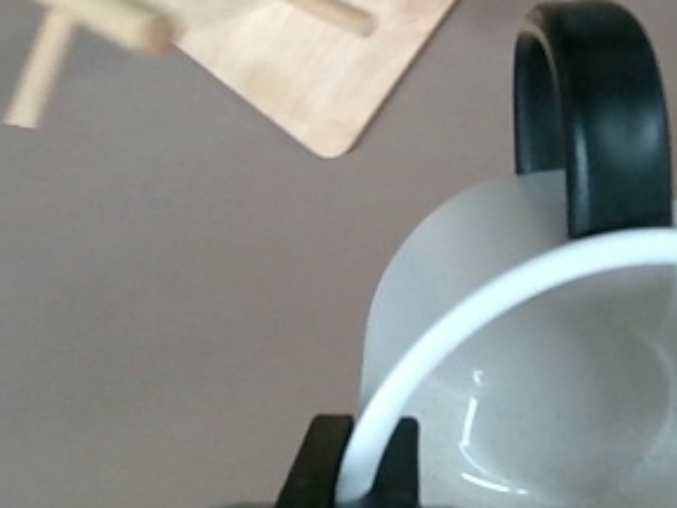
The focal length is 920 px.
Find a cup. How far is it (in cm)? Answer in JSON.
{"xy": [635, 379], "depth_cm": 20.1}
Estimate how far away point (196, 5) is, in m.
0.522
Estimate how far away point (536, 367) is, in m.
0.209
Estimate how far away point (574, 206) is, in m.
0.131
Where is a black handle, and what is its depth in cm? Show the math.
Position in the image: (588, 95)
Endpoints: (582, 0), (598, 231)
Span in pixels = sqrt((598 - 582)^2 + (231 - 0)^2) = 232 px
Actual span ≈ 3.6 cm
Depth = focal length * actual span / span in pixels = 920 * 3.6 / 232 = 14.3 cm
